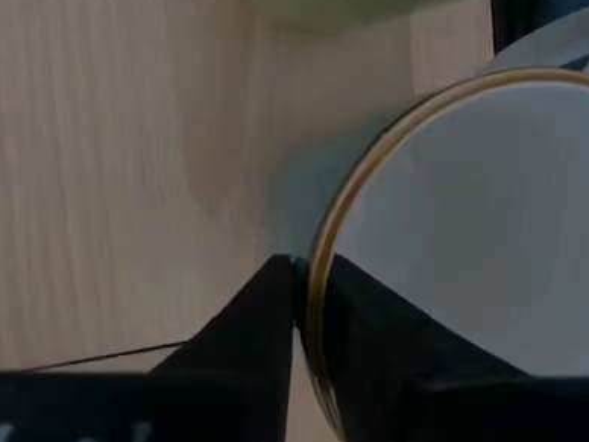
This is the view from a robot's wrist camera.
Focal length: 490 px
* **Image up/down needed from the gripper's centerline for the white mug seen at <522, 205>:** up
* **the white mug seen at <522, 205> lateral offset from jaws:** right: 5 cm
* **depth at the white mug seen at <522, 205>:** 12 cm
